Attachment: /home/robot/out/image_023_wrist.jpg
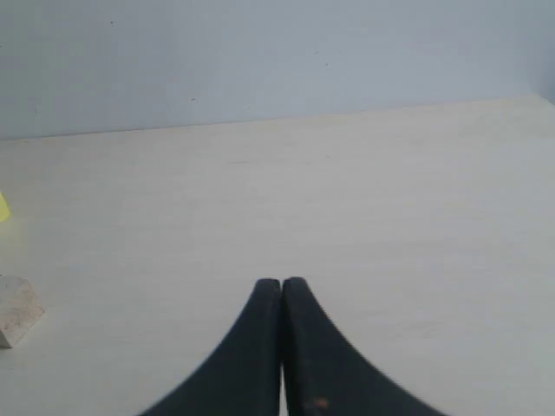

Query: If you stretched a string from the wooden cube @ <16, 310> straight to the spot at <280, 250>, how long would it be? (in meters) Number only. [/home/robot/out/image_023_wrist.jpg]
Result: 0.226
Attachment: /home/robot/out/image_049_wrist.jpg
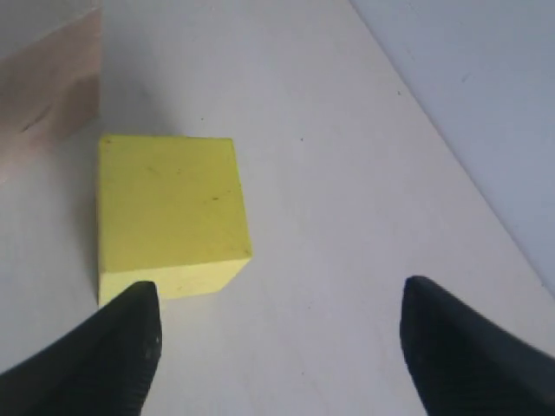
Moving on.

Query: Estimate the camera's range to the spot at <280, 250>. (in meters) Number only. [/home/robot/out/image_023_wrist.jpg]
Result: 0.417
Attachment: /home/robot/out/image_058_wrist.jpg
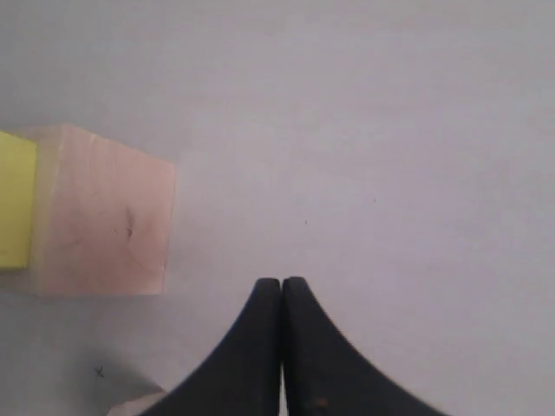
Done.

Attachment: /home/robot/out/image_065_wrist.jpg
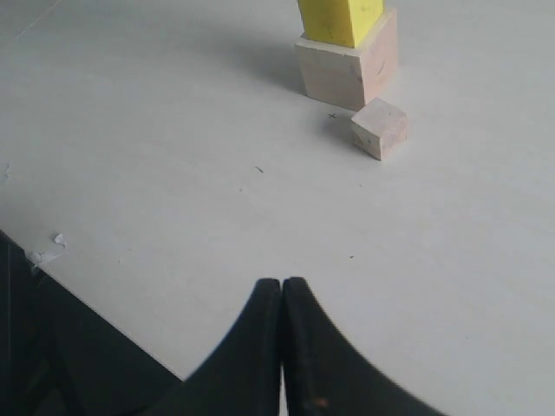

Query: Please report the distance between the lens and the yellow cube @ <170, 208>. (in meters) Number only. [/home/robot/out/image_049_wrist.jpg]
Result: 0.174
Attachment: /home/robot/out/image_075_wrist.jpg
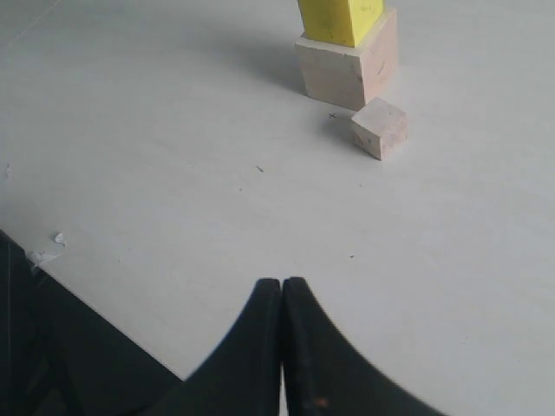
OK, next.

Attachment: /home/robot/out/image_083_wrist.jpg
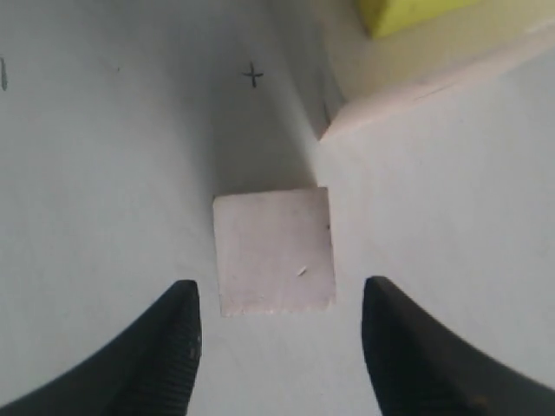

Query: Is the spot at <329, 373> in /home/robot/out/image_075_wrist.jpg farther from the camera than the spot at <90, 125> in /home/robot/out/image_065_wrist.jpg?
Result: Nope.
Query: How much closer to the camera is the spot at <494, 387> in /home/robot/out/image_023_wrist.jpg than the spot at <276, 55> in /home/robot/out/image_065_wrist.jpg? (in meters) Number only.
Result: 0.304
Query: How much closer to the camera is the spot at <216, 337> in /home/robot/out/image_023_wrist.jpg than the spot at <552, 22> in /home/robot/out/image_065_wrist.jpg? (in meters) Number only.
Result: 0.149
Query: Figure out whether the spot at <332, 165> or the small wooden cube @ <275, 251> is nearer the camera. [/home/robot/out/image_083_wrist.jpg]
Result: small wooden cube @ <275, 251>
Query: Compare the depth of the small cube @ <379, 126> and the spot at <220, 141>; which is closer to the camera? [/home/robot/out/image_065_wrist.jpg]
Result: small cube @ <379, 126>
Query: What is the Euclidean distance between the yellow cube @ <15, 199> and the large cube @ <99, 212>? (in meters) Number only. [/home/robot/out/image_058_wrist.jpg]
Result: 0.038
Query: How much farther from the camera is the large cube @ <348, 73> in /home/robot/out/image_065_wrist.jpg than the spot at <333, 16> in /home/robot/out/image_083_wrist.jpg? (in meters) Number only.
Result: 0.347
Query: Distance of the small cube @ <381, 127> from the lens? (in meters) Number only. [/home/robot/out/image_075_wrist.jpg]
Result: 0.418
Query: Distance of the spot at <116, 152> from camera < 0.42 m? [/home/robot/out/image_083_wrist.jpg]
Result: Yep.
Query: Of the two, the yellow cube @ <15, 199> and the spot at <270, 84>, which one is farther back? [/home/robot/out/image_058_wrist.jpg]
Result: spot at <270, 84>
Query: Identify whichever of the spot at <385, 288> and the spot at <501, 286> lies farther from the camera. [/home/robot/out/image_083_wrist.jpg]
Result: spot at <501, 286>
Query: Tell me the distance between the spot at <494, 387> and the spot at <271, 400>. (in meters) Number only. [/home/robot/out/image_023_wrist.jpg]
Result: 0.281
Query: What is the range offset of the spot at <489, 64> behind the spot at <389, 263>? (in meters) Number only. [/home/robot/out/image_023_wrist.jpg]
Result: 0.261
